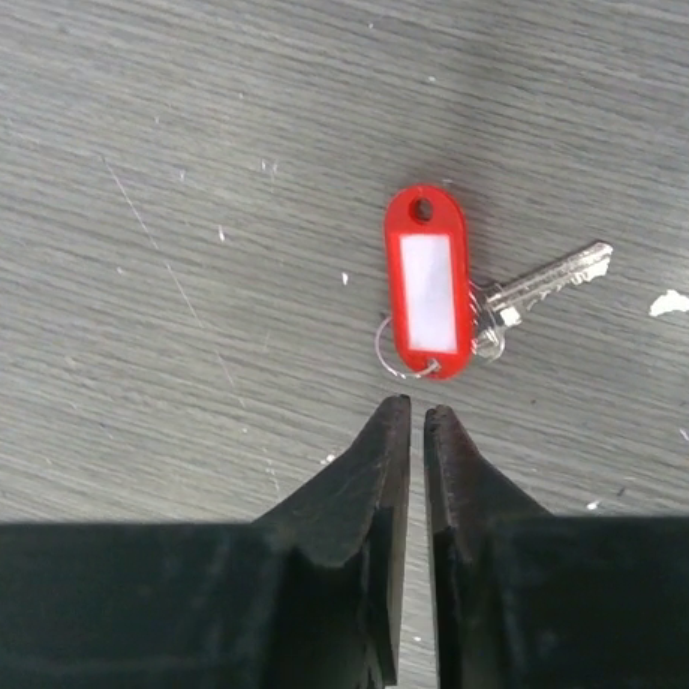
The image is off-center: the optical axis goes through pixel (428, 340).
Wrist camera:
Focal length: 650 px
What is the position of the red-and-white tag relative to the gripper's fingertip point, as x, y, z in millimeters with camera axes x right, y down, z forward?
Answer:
2, -44, 1
